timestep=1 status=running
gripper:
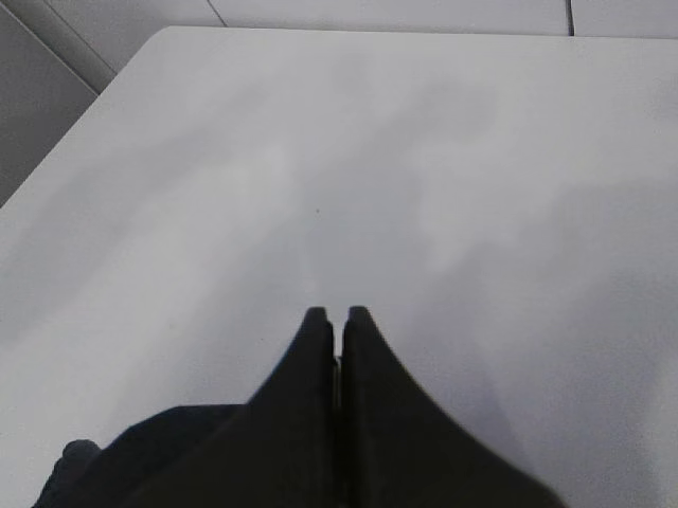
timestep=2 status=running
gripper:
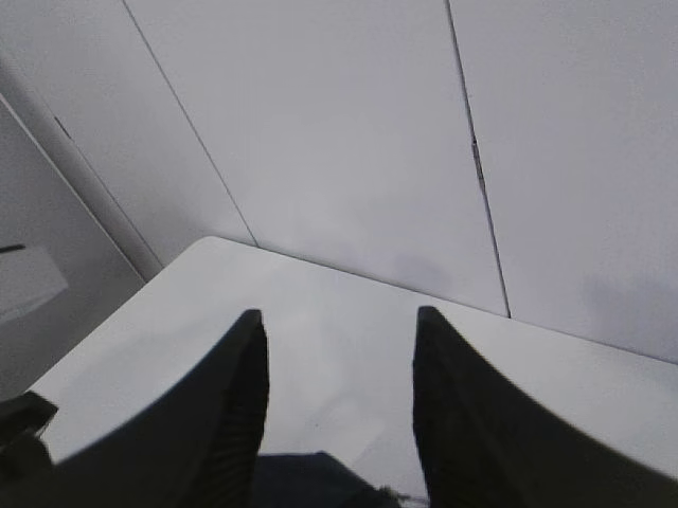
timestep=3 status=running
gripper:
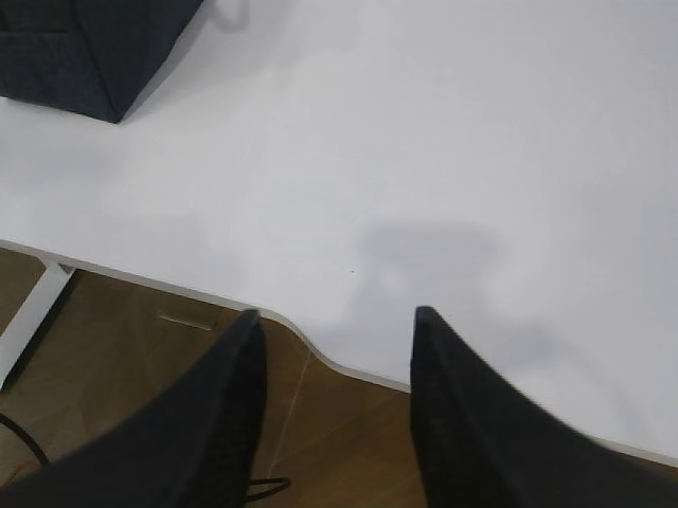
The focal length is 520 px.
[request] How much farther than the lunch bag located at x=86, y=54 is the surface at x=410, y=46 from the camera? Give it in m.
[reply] 0.137m.
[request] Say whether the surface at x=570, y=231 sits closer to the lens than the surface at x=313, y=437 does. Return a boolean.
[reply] True
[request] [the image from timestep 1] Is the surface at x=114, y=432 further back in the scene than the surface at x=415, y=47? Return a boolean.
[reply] False
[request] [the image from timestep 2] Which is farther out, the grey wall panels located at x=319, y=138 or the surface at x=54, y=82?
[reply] The surface at x=54, y=82.
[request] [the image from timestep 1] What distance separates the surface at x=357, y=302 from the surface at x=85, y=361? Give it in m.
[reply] 0.230m.
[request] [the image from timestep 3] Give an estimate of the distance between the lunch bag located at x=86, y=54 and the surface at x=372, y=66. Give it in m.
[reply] 0.252m.
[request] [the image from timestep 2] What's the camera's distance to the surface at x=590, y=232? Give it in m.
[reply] 0.398m.
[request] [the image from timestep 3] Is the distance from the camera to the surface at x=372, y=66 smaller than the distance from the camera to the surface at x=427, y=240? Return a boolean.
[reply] False
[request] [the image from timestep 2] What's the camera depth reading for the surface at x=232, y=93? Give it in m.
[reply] 0.563m.
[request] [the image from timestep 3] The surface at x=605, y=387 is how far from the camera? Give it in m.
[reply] 0.341m.
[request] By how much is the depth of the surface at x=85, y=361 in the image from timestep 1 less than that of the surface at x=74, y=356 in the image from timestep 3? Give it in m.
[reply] 0.759m.
